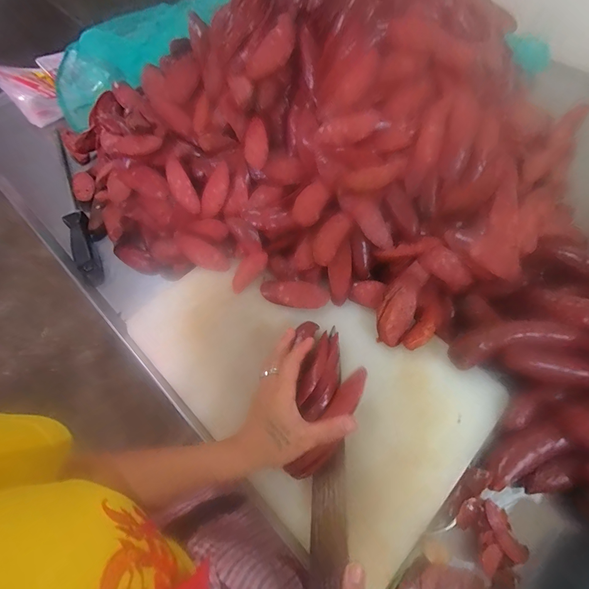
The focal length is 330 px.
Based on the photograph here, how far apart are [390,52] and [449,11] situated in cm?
11.4

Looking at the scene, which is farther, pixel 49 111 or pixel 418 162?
pixel 49 111

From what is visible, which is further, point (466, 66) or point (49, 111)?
point (49, 111)

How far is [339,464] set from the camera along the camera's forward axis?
360mm

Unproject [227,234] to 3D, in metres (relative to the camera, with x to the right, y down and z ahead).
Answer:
(-0.103, -0.092, 0.503)

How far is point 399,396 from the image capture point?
16.24 inches

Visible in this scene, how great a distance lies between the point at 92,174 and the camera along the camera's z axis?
2.003 ft

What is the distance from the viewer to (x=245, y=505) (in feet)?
1.610

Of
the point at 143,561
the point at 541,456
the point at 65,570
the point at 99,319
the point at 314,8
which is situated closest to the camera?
the point at 65,570

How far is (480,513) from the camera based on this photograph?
1.188 ft

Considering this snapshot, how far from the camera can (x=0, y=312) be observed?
1.513 meters

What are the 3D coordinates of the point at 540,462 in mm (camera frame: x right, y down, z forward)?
(279, 191, 374)

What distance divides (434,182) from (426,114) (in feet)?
0.307

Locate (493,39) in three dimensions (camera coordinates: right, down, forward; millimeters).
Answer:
(306, -392, 506)

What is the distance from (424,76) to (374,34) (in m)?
0.090

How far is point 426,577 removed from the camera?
1.133ft

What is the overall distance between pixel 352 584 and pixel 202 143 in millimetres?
564

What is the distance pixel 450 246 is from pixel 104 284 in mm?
537

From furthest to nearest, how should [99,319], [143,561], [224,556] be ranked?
[99,319], [224,556], [143,561]

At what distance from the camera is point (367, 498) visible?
365 mm

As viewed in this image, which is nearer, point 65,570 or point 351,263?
point 65,570

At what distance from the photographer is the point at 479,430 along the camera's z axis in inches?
15.50

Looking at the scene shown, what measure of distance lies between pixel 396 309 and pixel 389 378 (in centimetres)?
9.2
